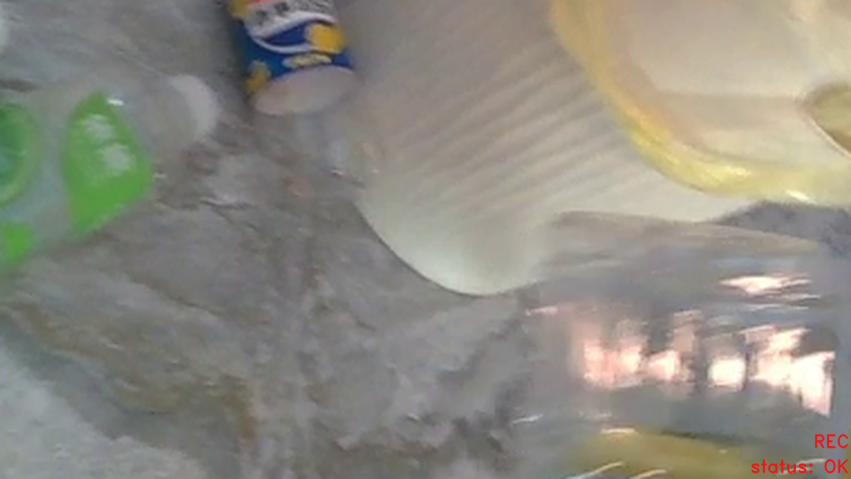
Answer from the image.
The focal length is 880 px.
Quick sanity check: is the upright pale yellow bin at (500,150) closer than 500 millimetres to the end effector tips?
Yes.
